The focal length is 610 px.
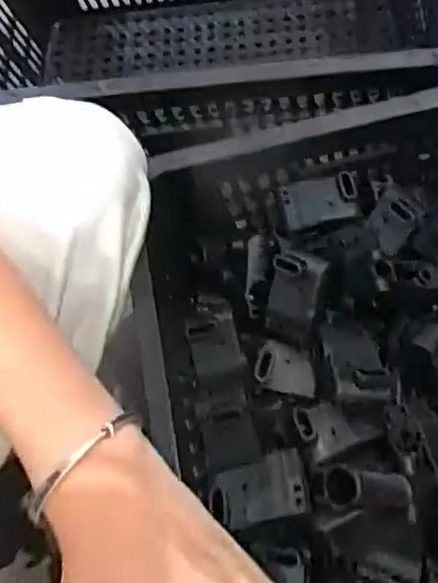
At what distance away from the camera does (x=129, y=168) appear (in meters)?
0.401

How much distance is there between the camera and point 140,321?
0.478 m

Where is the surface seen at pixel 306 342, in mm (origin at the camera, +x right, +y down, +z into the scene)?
(72, 37, 507)

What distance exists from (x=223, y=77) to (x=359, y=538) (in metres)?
0.364

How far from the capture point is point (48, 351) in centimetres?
33.4

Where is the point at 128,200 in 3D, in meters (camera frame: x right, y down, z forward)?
(-0.057, -0.062, 0.405)

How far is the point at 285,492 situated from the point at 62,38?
0.680 meters

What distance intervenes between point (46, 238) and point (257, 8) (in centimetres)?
59.7

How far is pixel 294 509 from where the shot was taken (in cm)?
45.1

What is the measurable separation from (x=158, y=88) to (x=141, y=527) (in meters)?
0.330

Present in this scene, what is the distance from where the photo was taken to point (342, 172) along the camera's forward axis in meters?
0.521

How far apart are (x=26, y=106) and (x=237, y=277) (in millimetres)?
243

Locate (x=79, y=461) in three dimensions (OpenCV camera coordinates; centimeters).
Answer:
(-5.7, 6.9, 29.2)

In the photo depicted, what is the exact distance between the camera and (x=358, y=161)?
1.666ft

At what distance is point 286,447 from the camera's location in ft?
1.566

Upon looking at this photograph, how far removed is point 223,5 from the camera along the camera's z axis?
82.0 centimetres

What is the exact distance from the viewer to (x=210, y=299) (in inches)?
22.32
